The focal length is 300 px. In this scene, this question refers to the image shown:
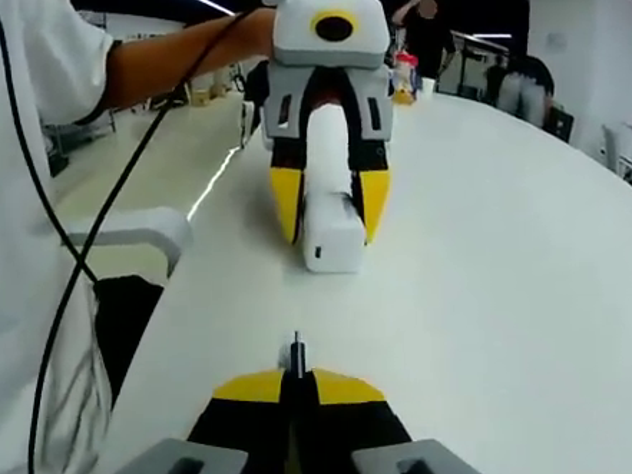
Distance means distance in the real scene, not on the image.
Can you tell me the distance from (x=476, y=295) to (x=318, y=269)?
110mm

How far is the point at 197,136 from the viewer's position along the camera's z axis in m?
3.052

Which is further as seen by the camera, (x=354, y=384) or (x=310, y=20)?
(x=310, y=20)

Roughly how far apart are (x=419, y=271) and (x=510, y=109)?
2235mm

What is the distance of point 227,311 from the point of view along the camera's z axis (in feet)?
0.534

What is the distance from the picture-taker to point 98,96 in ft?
0.806

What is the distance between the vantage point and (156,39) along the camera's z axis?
0.245 meters

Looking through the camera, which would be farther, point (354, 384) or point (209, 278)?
point (209, 278)

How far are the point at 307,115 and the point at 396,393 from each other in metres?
0.193

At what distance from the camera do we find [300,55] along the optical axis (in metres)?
0.184

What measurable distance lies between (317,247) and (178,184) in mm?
2124

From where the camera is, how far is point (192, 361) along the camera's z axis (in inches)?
5.21

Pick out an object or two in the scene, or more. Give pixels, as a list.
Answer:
- Type-C cable plug [298,352]

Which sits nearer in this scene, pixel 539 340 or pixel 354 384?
pixel 354 384

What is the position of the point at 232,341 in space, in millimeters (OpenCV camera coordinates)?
(-43, 54, 146)

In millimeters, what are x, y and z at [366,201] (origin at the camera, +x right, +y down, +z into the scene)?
(33, -24, 198)

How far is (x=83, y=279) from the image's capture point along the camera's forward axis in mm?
282

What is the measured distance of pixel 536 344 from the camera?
14.5 centimetres
